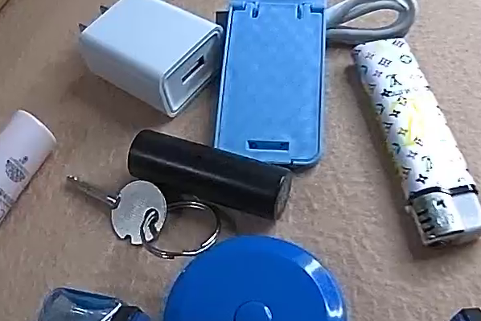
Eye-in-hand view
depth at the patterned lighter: 14.7 centimeters.
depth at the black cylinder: 14.7 centimeters.
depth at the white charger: 16.4 centimeters.
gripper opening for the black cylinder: 1.6 centimeters.
